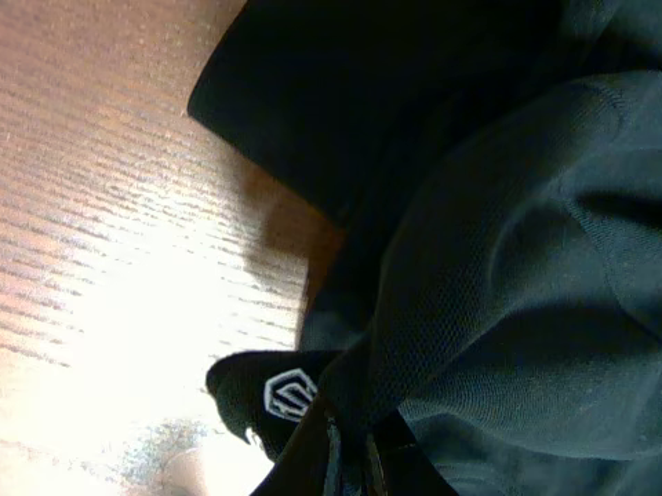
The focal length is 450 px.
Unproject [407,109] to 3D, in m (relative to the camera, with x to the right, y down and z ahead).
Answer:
(0.029, -0.053, 0.170)

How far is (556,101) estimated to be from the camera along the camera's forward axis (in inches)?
6.22

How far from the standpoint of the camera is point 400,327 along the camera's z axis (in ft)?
0.329

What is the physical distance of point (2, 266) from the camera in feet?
0.541

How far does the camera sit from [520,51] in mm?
170

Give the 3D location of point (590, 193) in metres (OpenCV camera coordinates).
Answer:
(0.109, -0.023, 0.181)

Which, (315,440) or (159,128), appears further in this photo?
(159,128)

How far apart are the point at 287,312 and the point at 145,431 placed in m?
0.079

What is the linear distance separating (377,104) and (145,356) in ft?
0.442

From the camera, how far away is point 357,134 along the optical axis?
170mm

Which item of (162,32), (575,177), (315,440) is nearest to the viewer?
(315,440)

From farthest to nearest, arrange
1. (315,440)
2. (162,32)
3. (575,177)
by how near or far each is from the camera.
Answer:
(575,177) > (162,32) > (315,440)

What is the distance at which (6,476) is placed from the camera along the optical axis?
0.186 m

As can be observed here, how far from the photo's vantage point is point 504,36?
16.8 centimetres

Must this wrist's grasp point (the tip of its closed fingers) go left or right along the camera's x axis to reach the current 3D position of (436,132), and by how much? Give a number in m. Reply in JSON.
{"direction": "right", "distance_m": 0.037}

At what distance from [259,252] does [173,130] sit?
2.16 inches

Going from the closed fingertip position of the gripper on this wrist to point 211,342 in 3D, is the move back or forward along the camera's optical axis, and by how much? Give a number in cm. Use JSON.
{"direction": "forward", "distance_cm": 9.0}

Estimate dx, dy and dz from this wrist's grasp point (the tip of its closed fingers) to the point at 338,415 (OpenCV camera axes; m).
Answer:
(-0.002, -0.003, -0.013)

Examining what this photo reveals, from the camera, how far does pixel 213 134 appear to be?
165 millimetres

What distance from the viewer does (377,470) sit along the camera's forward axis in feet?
0.213

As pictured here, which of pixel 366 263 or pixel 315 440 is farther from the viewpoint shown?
pixel 366 263

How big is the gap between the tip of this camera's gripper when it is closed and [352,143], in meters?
0.106

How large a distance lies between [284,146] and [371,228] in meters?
0.045

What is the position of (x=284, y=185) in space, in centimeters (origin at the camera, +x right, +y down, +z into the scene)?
(-1.7, -2.4, 17.3)

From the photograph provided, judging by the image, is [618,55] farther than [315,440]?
Yes

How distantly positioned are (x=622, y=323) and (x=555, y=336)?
44 mm

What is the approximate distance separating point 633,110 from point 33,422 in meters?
0.264
